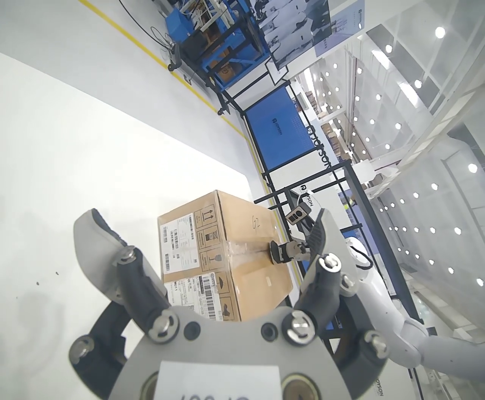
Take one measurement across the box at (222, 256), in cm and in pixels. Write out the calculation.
Actual span ≈ 24.2 cm
Opposite edges: (161, 273), (268, 245)
Span in pixels = √((268 - 161)² + (273 - 245)²) = 111 px
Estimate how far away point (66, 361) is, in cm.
19.5
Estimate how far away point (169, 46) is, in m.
2.294
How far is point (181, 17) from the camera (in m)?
2.419
